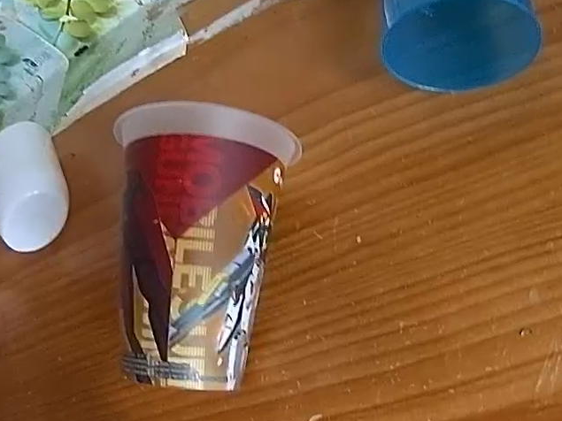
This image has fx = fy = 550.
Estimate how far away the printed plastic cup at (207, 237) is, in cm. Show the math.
Real size: about 11.5 cm
Edge pixels: (207, 103), (207, 389)
Size in pixels = 389 - 103 = 286 px
Depth = focal length * real size / size in pixels = 550 * 11.5 / 286 = 22.1 cm
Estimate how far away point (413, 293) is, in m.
0.231
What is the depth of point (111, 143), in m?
0.362
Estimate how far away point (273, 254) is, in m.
0.267
